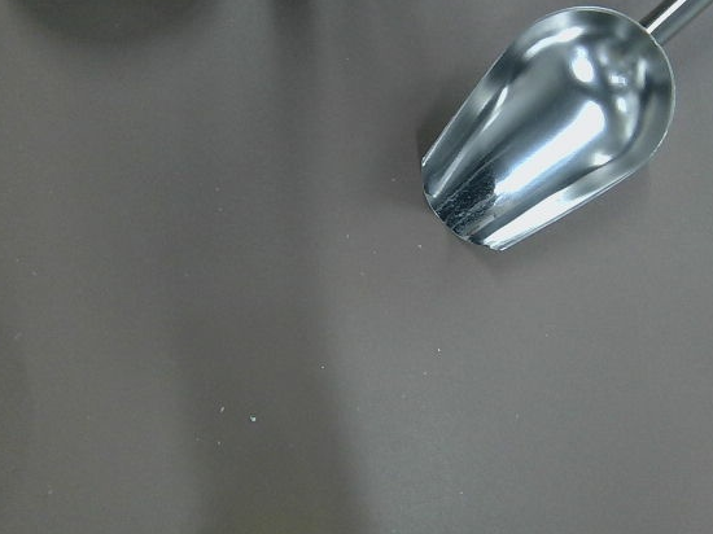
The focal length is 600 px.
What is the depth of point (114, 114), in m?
0.357
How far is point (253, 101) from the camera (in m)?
0.357
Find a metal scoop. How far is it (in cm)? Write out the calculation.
Pixel: (556, 127)
Edge pixels: (560, 10), (671, 121)
Apparent size = sqrt((671 - 560)**2 + (121 - 10)**2) = 157 px
Actual size ~ 8.4 cm
Distance = focal length * actual size / apparent size = 600 * 8.4 / 157 = 32.1 cm
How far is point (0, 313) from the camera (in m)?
0.355
